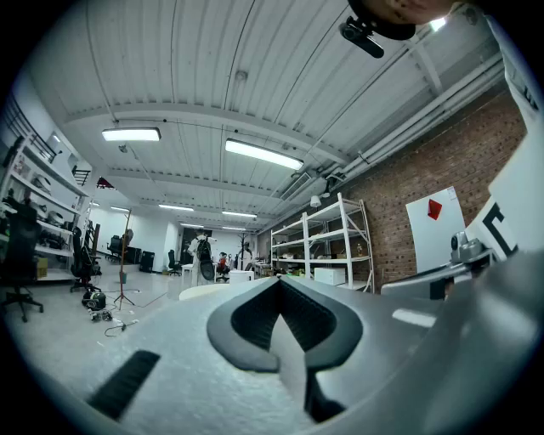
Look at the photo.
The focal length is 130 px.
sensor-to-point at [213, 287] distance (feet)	4.2
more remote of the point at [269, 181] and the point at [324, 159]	point at [269, 181]
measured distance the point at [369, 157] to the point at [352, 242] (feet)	5.2
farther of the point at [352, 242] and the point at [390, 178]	point at [352, 242]
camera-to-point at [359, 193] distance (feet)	7.2
